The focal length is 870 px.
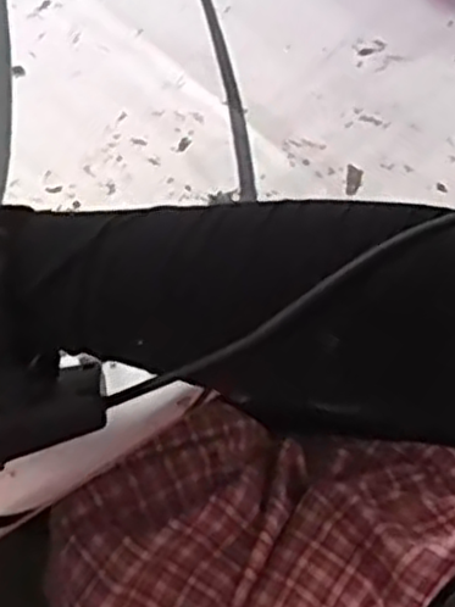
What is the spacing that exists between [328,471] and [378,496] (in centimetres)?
4.4

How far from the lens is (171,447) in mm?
508

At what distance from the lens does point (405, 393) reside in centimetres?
32.4

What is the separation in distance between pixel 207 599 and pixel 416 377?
0.212 m

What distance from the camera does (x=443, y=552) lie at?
1.513 ft

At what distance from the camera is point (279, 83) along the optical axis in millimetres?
538

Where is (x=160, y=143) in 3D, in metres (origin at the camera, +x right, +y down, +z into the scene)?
(-0.040, -0.095, 0.507)

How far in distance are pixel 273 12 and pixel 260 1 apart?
15 mm

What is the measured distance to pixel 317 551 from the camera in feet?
1.554

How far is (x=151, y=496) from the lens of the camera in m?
0.490

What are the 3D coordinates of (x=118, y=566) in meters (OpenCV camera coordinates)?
(-0.057, 0.135, 0.461)

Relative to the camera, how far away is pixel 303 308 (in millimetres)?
315

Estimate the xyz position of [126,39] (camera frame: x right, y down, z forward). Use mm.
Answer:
(-67, -175, 565)

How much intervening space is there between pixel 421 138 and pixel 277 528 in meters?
0.238

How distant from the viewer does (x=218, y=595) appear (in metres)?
0.470

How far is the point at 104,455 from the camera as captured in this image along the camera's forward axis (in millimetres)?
390
